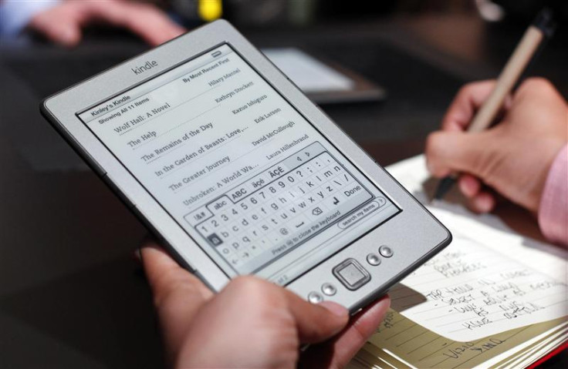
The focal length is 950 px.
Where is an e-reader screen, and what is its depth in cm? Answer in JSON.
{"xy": [239, 166], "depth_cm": 44.3}
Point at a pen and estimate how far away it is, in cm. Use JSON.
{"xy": [506, 82], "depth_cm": 58.4}
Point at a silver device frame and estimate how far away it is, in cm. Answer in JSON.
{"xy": [170, 54], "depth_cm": 46.8}
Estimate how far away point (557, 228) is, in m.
0.531
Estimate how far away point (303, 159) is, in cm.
45.5
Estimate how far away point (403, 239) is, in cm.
43.5
